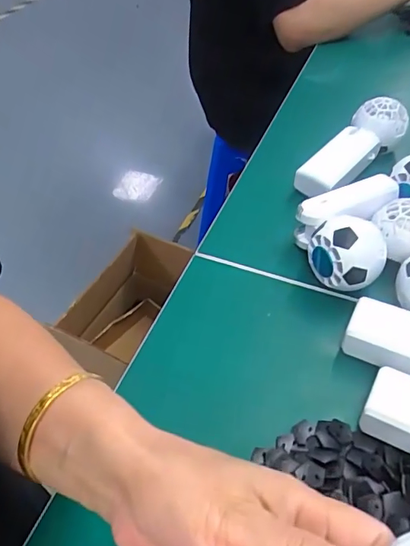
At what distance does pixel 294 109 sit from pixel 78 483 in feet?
2.464

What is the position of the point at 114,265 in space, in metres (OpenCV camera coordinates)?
(-0.219, -0.019, 1.127)

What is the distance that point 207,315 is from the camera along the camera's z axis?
43.5 cm

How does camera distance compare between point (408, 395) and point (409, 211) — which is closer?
point (408, 395)

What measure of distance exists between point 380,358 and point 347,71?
1.775 ft

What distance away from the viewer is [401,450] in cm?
31.0

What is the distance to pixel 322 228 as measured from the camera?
38.9cm

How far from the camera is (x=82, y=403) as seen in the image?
23.6 centimetres

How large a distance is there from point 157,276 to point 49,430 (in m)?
0.867

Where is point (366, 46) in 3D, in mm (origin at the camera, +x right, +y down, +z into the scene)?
(267, -375, 762)

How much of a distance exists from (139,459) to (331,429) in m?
0.168

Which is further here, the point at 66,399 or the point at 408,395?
the point at 408,395

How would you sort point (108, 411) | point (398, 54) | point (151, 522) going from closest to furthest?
point (151, 522), point (108, 411), point (398, 54)

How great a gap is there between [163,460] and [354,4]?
2.761ft

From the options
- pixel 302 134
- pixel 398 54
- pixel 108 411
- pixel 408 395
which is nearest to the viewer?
pixel 108 411

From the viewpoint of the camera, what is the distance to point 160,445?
20.9 centimetres

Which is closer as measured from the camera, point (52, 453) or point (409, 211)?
point (52, 453)

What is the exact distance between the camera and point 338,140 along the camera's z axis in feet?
1.718

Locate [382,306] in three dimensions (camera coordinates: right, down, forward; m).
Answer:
(0.140, 0.026, 0.363)

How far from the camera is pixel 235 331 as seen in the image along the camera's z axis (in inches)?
16.83

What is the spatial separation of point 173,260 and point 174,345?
61.3 cm

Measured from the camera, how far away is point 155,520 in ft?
0.624

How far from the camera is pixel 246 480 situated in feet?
0.640
